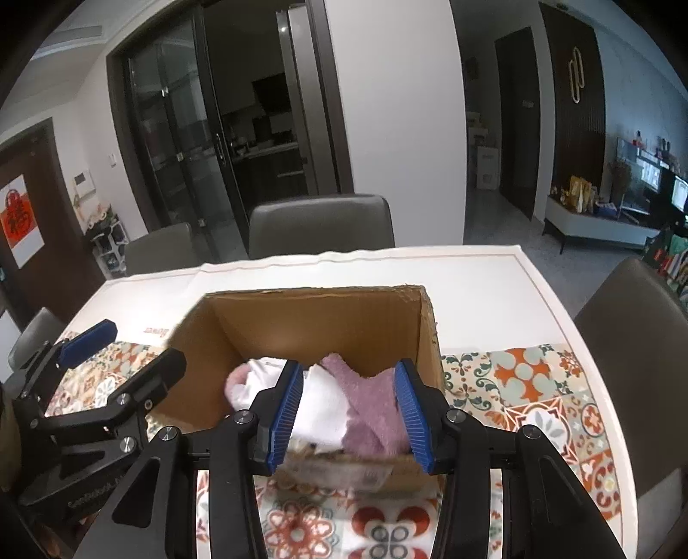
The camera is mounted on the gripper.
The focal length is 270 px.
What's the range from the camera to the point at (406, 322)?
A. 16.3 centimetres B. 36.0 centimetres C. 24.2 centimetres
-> C
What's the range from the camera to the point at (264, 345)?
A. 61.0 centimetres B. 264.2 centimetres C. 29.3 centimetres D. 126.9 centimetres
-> C
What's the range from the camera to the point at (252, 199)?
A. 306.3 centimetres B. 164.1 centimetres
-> A
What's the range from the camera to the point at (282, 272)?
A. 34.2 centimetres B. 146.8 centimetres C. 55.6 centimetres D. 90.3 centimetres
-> C
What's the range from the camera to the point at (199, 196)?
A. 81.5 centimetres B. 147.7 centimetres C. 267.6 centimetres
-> B
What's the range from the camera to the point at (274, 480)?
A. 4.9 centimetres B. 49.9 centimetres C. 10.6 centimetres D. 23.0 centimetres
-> D
